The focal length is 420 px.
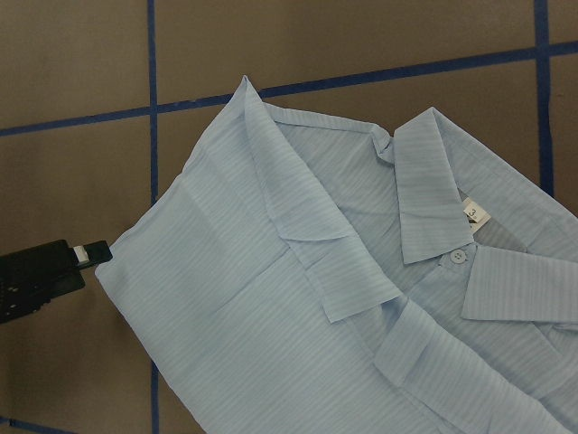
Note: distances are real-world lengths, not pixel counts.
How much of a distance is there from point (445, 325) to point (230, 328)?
0.21 metres

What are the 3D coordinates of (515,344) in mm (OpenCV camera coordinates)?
(187, 107, 346)

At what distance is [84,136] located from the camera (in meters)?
0.52

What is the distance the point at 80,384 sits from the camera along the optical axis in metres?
0.51

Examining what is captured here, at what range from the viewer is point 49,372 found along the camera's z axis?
52.9cm

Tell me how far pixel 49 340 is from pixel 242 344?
0.910 ft

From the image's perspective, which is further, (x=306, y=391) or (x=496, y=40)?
(x=306, y=391)

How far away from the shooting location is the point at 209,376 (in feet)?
1.44

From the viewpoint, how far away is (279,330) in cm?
41.5

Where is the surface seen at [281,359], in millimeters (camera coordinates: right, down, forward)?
(-9, 142, 414)

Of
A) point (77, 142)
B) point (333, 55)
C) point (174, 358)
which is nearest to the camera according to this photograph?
point (333, 55)

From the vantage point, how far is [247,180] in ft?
1.41

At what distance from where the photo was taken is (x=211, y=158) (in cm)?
44.4

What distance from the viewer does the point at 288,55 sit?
42.1cm

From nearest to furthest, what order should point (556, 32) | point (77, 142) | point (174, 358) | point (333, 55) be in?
point (556, 32) < point (333, 55) < point (174, 358) < point (77, 142)

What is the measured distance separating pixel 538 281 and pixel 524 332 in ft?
0.14

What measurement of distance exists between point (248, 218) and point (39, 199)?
30.4 cm

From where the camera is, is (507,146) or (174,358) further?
(174,358)

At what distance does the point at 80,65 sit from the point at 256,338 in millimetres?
397

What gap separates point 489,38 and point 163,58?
1.103 ft

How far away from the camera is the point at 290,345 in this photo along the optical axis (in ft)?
1.35

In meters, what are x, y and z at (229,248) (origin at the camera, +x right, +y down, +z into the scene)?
(-0.063, 0.034, 0.437)
